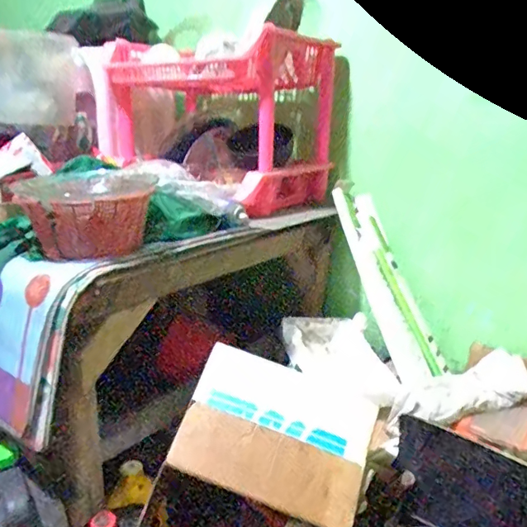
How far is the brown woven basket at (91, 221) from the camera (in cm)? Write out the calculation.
Edge pixels: (9, 188), (155, 180)
True span ≈ 22.7 cm
Span in pixels = √((155 - 9)² + (188 - 180)²) = 146 px
Focal length ≈ 490 px
Depth = focal length · true span / span in pixels = 490 · 22.7 / 146 = 76.2 cm
